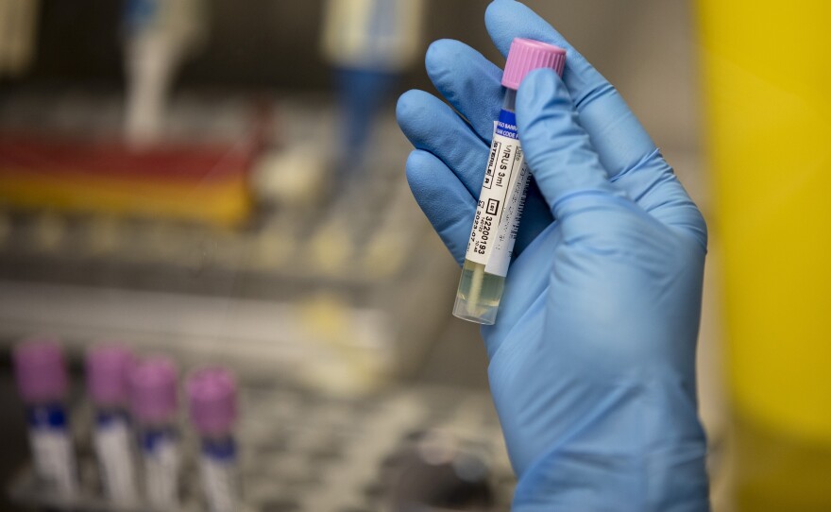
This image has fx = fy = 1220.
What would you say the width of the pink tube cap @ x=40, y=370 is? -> About 0.7 inches
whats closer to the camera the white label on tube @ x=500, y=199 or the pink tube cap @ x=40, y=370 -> The white label on tube
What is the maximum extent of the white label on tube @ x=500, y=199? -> About 1.7 inches
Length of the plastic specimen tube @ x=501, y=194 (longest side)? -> About 2.9 inches
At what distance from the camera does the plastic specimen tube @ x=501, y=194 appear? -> About 12.3 inches
